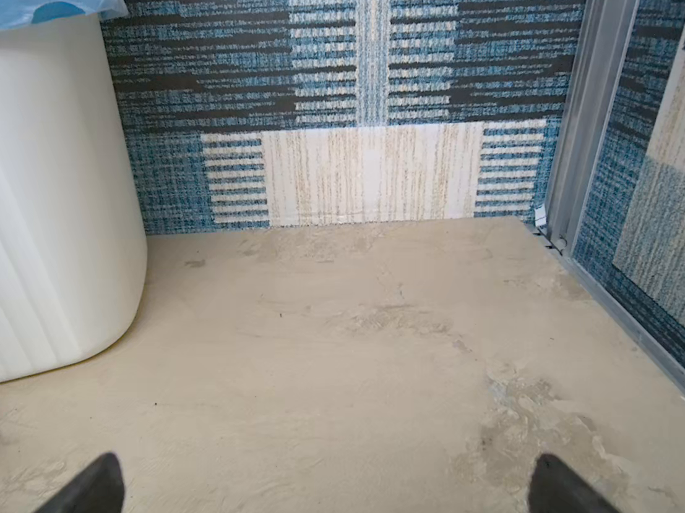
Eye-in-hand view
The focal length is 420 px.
| more remote of the spot at column 146, row 409 and the spot at column 644, row 28 | the spot at column 644, row 28 |
| dist the spot at column 564, row 193 to the spot at column 644, row 28 | 162 millimeters |
| the spot at column 369, row 408 camera depth | 278 millimeters |
| the spot at column 77, row 117 distance from viewpoint | 258 millimeters |
| the spot at column 34, row 260 depth value | 258 millimeters |
| the spot at column 564, row 193 depth estimate | 487 millimeters |
| depth of the spot at column 436, row 131 | 478 millimeters |
